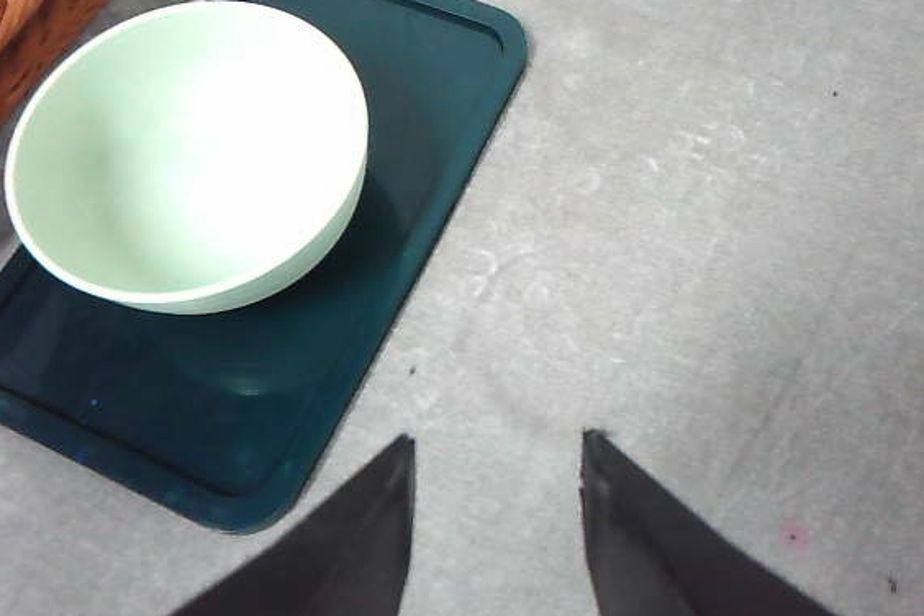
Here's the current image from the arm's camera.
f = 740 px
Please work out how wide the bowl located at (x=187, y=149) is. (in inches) 5.2
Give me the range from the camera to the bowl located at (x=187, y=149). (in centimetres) 33.1
